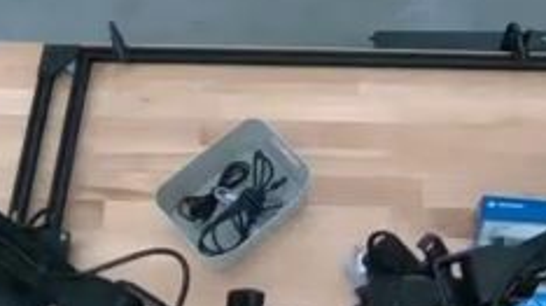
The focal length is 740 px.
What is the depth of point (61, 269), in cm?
72.0
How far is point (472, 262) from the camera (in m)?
0.836
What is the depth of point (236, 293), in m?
0.878
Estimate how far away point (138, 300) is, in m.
0.757
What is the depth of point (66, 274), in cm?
72.3
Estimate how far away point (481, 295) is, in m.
0.820
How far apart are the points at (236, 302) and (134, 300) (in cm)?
14.9
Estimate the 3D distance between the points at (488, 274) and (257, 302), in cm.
26.4
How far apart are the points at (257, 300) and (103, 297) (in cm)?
18.6
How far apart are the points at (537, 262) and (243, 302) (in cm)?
33.3
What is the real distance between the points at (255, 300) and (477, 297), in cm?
25.2
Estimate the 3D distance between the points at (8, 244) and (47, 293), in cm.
6.1
